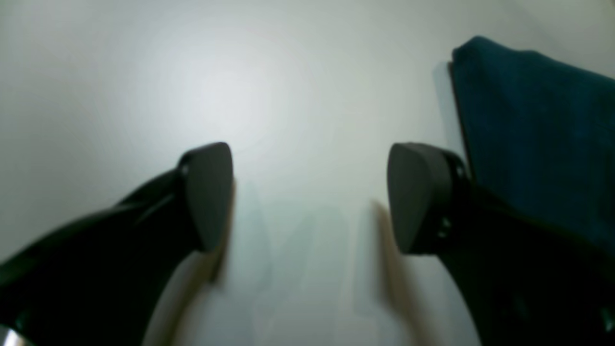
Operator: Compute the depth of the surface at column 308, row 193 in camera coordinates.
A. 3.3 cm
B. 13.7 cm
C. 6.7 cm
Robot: B.
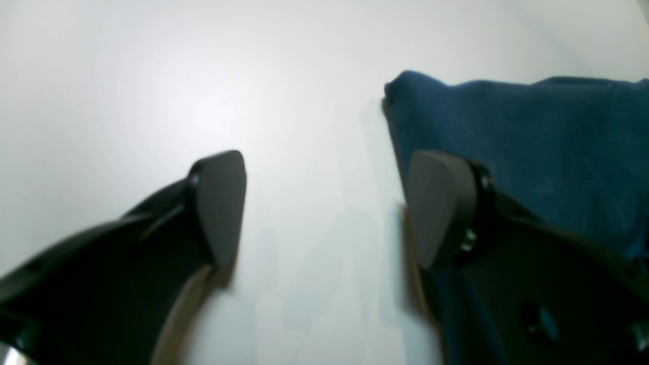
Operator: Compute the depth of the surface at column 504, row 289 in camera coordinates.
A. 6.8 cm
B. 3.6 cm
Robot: A.
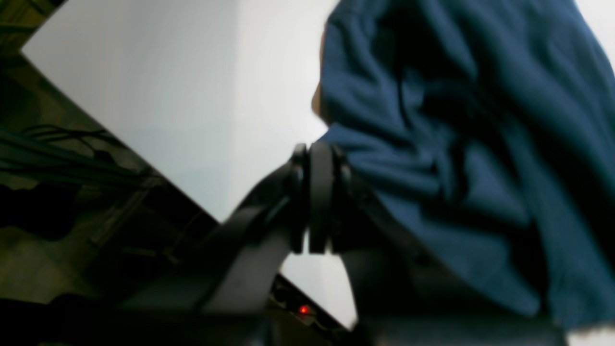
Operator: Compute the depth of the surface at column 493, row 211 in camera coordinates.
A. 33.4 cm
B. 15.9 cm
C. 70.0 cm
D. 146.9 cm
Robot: B.
